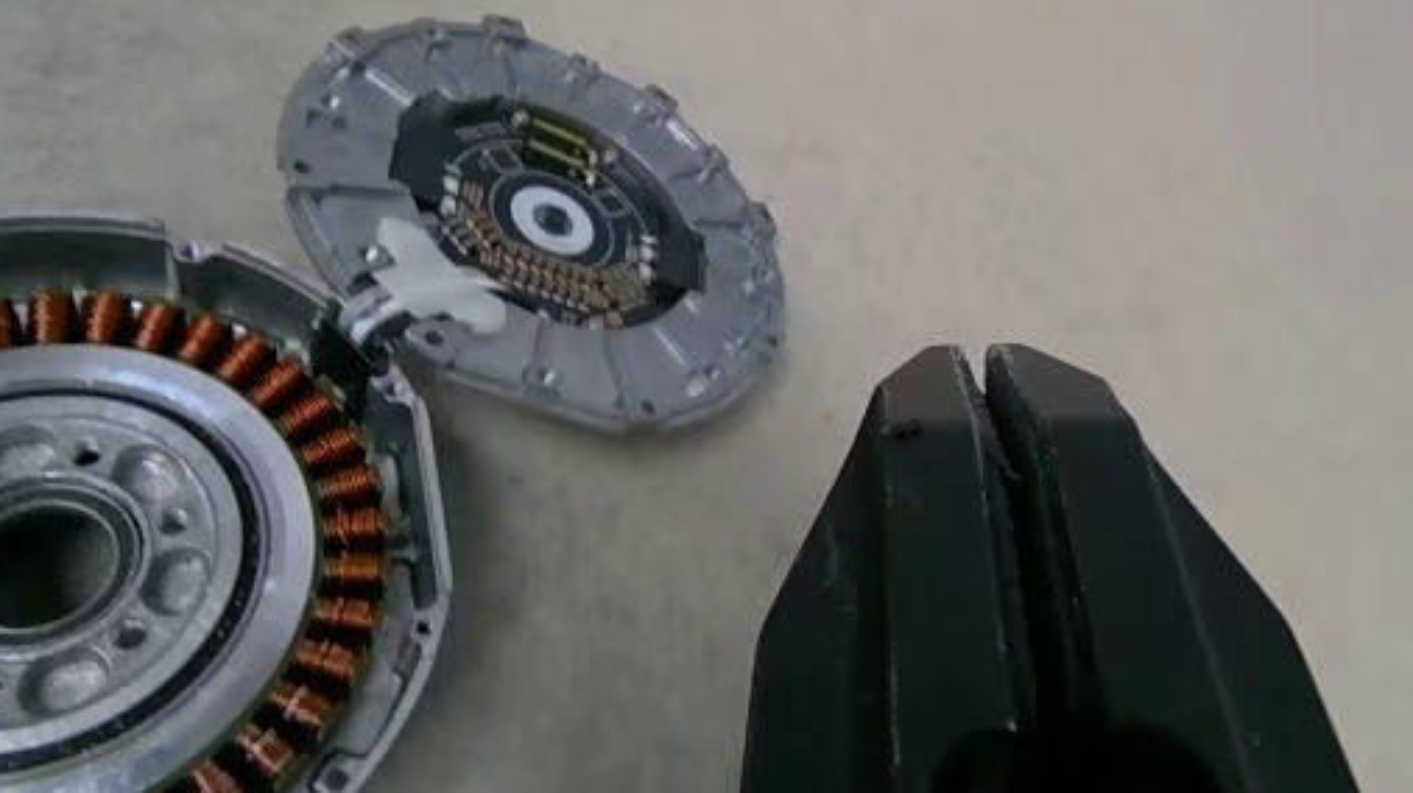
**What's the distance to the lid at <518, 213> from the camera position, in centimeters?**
Roughly 19.0 centimeters from the viewpoint.

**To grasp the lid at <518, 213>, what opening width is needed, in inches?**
I'd say 3.5 inches.

